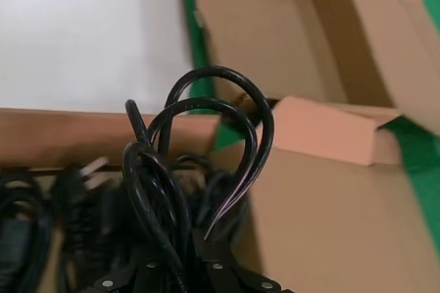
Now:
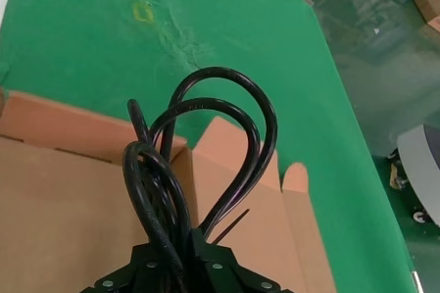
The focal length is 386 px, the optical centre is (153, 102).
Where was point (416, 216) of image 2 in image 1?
out of view
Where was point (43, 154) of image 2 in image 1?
out of view
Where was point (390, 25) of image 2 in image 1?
out of view
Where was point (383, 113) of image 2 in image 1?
out of view
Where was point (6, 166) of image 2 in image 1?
out of view
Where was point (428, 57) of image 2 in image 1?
out of view
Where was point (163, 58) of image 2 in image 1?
out of view
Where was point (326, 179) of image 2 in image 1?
out of view
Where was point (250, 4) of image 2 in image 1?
out of view
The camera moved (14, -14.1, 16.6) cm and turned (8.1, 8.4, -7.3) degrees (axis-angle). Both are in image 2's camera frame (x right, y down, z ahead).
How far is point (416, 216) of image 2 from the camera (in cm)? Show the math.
Same point in image 1: out of view, so can't triangulate
Estimated depth: about 196.8 cm
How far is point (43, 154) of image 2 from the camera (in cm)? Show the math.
Same point in image 1: out of view, so can't triangulate
Estimated depth: about 35.3 cm
